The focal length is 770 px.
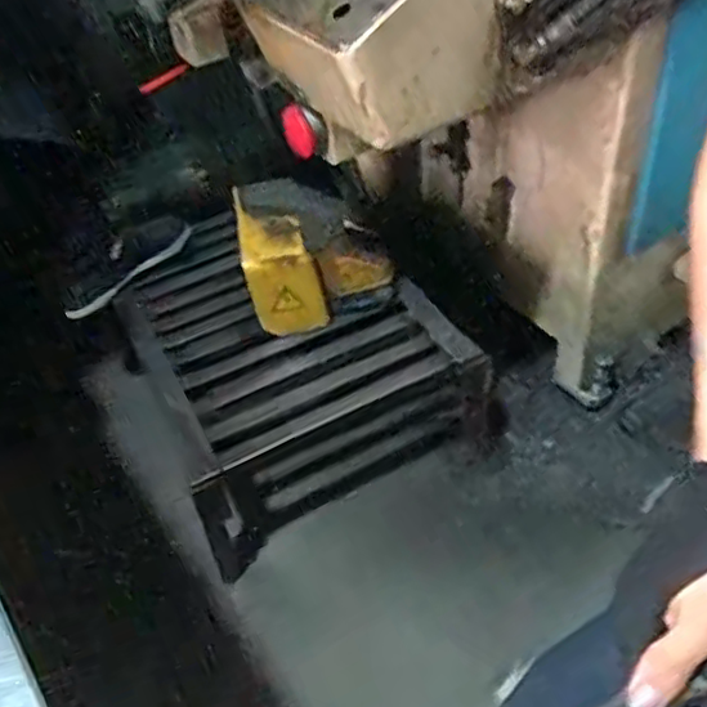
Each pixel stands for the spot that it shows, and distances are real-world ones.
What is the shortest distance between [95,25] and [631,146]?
29.57 inches

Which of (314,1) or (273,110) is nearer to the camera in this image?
(314,1)

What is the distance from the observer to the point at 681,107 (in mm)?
1062

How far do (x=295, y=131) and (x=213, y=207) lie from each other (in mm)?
423

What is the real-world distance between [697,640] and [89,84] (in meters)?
1.070

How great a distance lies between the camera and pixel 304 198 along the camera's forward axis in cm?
124.1

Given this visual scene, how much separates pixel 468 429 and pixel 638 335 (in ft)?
1.109

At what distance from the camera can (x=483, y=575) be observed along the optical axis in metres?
1.332

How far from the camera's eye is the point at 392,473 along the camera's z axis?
1.347 meters

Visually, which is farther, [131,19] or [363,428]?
[363,428]

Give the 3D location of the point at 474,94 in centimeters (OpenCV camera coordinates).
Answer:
(13.6, -29.2, 86.5)

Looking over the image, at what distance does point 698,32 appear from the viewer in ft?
3.277

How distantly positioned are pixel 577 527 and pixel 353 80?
0.950 m

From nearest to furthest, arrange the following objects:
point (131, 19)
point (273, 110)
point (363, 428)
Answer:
point (131, 19)
point (273, 110)
point (363, 428)

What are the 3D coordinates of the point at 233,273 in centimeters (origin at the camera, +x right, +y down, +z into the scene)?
(-21.0, -14.0, 134.9)

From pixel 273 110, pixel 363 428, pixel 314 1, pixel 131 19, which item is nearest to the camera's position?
pixel 314 1

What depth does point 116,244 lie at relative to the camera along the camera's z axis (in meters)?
1.374

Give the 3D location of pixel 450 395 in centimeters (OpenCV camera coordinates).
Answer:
(16.9, 7.5, 135.5)

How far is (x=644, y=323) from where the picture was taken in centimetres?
133.7

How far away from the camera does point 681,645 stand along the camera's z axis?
1.273 feet

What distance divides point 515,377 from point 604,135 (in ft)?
1.503

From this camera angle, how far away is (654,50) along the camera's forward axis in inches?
37.83

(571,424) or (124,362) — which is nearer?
(124,362)
